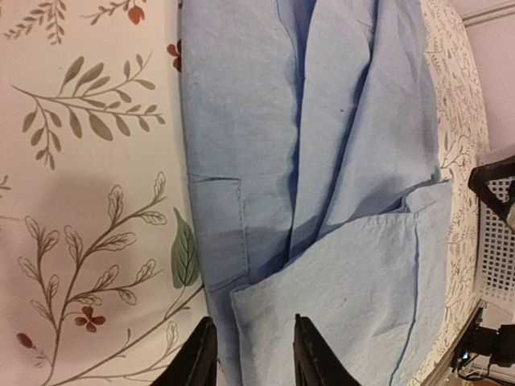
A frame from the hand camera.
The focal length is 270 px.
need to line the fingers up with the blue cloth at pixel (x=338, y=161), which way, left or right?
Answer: right
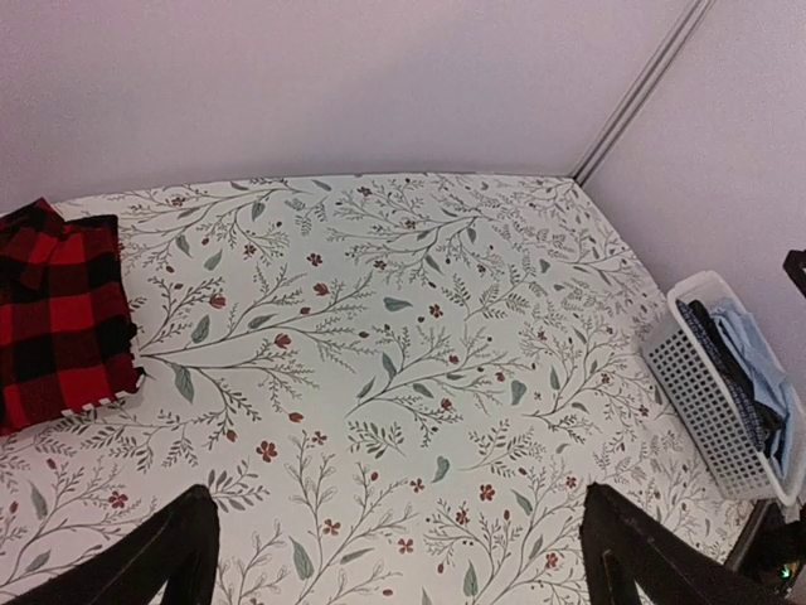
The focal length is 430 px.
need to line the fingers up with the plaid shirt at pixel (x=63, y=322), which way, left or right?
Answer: left
